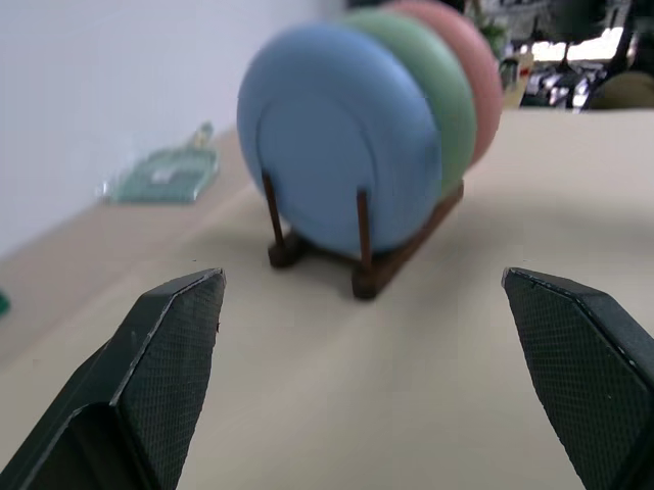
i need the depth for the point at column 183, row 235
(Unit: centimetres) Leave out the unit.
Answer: 46.2
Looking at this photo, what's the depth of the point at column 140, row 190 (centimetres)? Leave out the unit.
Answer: 56.1
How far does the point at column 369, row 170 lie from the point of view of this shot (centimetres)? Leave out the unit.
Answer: 28.4
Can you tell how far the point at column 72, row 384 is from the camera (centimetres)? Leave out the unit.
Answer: 6.0
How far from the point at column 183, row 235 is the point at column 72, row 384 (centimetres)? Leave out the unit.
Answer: 42.3
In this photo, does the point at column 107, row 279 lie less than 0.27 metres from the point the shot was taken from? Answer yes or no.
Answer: No
